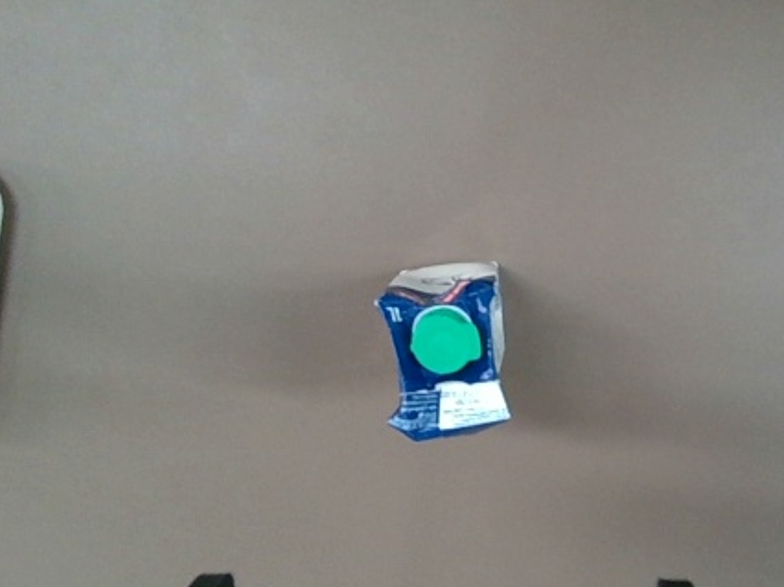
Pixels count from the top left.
Tell me the width of the green cap at (448, 343) in the real world. Answer in cm.
=> 3.3
